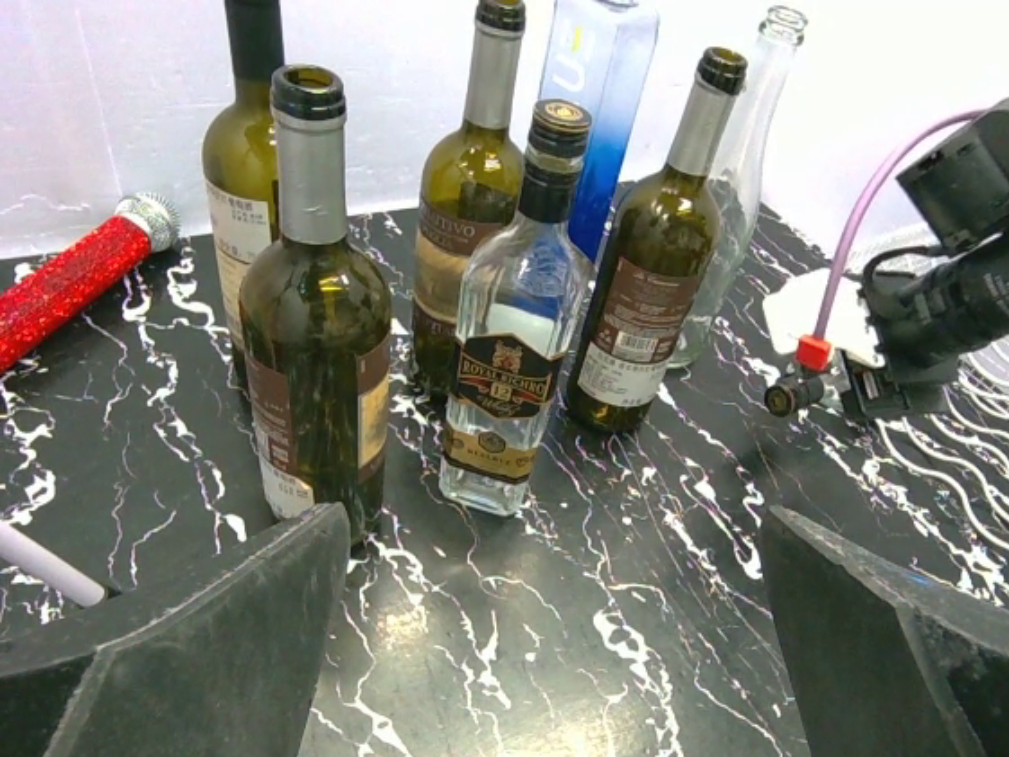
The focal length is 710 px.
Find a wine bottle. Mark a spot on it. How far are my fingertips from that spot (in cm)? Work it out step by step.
Where the fingertips would meet: pixel (553, 523), depth ≈ 14.9 cm
Wine bottle: pixel (660, 241), depth ≈ 46.2 cm
Forward = object depth - fingertip depth = 46.2 - 14.9 = 31.3 cm
Right of the fingertips ≈ 6.7 cm
Down from the fingertips ≈ -14.7 cm
Straight-line distance = √(forward² + right² + down²) = √(31.3² + 6.7² + (-14.7)²) = 35.2 cm
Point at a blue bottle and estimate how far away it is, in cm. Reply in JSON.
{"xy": [601, 45], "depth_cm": 48.5}
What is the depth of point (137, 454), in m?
0.48
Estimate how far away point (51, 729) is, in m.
0.06
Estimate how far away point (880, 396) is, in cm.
46.4
